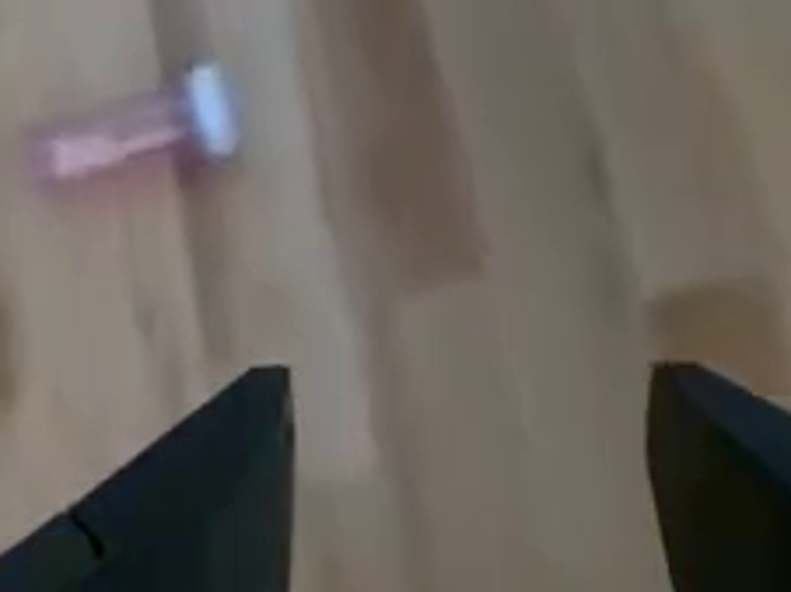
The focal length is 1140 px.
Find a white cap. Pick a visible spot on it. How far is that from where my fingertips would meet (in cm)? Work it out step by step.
Where the fingertips would meet: at (491, 409), depth ≈ 10.9 cm
White cap: at (208, 96), depth ≈ 34.1 cm
Forward = object depth − fingertip depth = 34.1 − 10.9 = 23.2 cm
Right of the fingertips ≈ -6.2 cm
Down from the fingertips ≈ -5.4 cm
Distance = √(forward² + right² + down²) = √(23.2² + (-6.2)² + (-5.4)²) = 24.6 cm
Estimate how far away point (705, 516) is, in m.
0.091
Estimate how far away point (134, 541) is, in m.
0.070
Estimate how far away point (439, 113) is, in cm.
35.9
